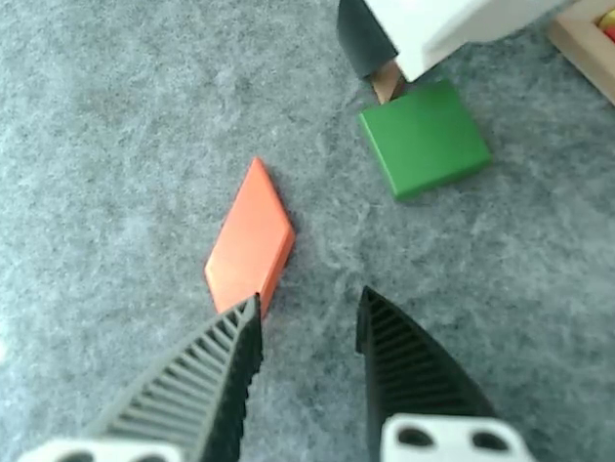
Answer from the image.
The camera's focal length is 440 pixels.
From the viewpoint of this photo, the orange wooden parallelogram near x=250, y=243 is 145 mm away.
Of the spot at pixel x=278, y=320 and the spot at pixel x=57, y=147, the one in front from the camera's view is the spot at pixel x=278, y=320.
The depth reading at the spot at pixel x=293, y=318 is 143 mm.
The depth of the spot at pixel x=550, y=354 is 129 mm.
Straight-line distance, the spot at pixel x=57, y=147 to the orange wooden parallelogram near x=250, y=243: 95 mm.
